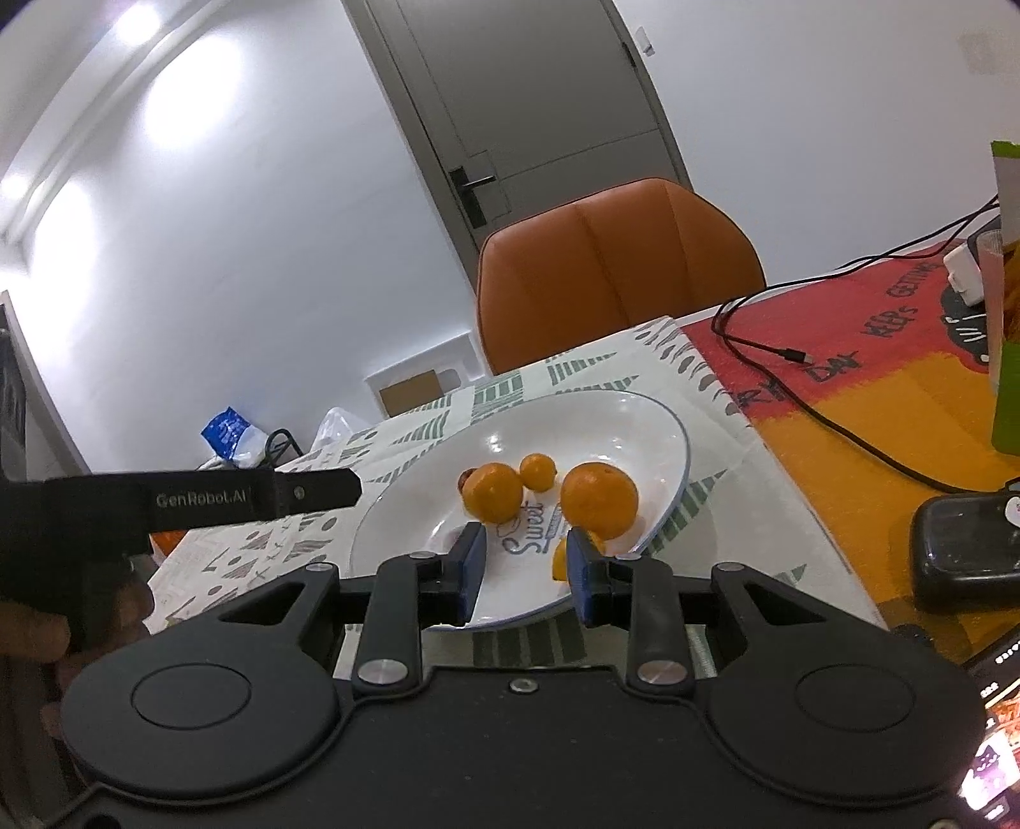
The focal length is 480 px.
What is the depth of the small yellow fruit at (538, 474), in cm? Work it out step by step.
Real size ~ 2.5 cm
Edge pixels: (531, 454), (545, 491)
Apparent size = sqrt((545 - 531)**2 + (491 - 454)**2) = 40 px
Distance from the camera = focal length * real size / apparent size = 480 * 2.5 / 40 = 30.0 cm
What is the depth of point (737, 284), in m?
0.691
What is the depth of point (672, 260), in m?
0.738
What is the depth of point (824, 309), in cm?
39.3
